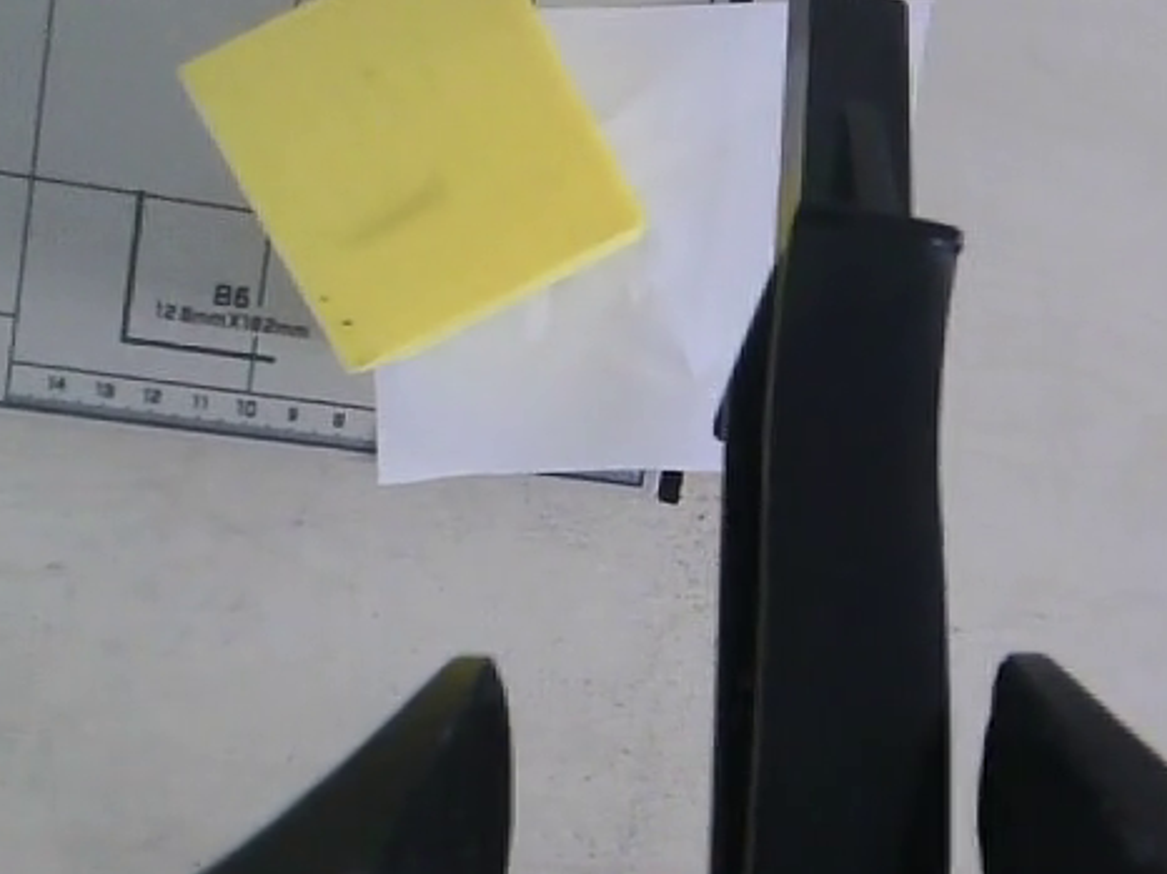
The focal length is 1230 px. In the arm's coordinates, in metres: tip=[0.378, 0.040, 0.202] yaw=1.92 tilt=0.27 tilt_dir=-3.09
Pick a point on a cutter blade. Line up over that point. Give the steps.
Cutter blade: at (837, 619)
Where the gripper would land: (750, 739)
Gap right in the image ≈ 0.005 m
Gap up in the image ≈ 0.015 m
Image right, in the arm's axes = (cos(yaw), sin(yaw)) = (cos(1.92), sin(1.92)) = (-0.342, 0.940)
Image up, in the arm's axes = (-sin(yaw), cos(yaw)) = (-0.940, -0.342)
Move = gap right × image right + gap up × image up = 0.005 × (-0.342, 0.940) + 0.015 × (-0.940, -0.342) = (-0.016, 0.000) m
Goal = tip + move = (0.378, 0.040) + (-0.016, 0.000) = (0.362, 0.040) m
Distance to move = √((-0.016)² + 0.000²) = 0.016 m
Lined up to begin with (within 0.02 m)? 0.016 < 0.02, so yes
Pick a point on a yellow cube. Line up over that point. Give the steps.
Yellow cube: at (414, 143)
Where the gripper would land: (750, 739)
Gap right in the image ≈ -0.052 m
Gap up in the image ≈ 0.069 m
Image right, in the arm's axes = (cos(yaw), sin(yaw)) = (cos(1.92), sin(1.92)) = (-0.342, 0.940)
Image up, in the arm's axes = (-sin(yaw), cos(yaw)) = (-0.940, -0.342)
Move = gap right × image right + gap up × image up = -0.052 × (-0.342, 0.940) + 0.069 × (-0.940, -0.342) = (-0.047, -0.072) m
Goal = tip + move = (0.378, 0.040) + (-0.047, -0.072) = (0.331, -0.032) m
Distance to move = √((-0.047)² + (-0.072)²) = 0.086 m
Lined up to begin with (within 0.02 m)? 0.086 ≥ 0.02, so no
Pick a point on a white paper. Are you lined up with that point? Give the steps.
White paper: at (639, 344)
Where the gripper would land: (750, 739)
Gap right in the image ≈ -0.011 m
Gap up in the image ≈ 0.032 m
Image right, in the arm's axes = (cos(yaw), sin(yaw)) = (cos(1.92), sin(1.92)) = (-0.342, 0.940)
Image up, in the arm's axes = (-sin(yaw), cos(yaw)) = (-0.940, -0.342)
Move = gap right × image right + gap up × image up = -0.011 × (-0.342, 0.940) + 0.032 × (-0.940, -0.342) = (-0.026, -0.021) m
Goal = tip + move = (0.378, 0.040) + (-0.026, -0.021) = (0.352, 0.019) m
Distance to move = √((-0.026)² + (-0.021)²) = 0.033 m
Lined up (within 0.02 m)? 0.033 ≥ 0.02, so no
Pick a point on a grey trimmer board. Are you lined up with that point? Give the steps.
Grey trimmer board: at (111, 166)
Where the gripper would land: (750, 739)
Gap right in the image ≈ -0.127 m
Gap up in the image ≈ 0.067 m
Image right, in the arm's axes = (cos(yaw), sin(yaw)) = (cos(1.92), sin(1.92)) = (-0.342, 0.940)
Image up, in the arm's axes = (-sin(yaw), cos(yaw)) = (-0.940, -0.342)
Move = gap right × image right + gap up × image up = -0.127 × (-0.342, 0.940) + 0.067 × (-0.940, -0.342) = (-0.020, -0.142) m
Goal = tip + move = (0.378, 0.040) + (-0.020, -0.142) = (0.358, -0.102) m
Distance to move = √((-0.020)² + (-0.142)²) = 0.143 m
Lined up (within 0.02 m)? 0.143 ≥ 0.02, so no
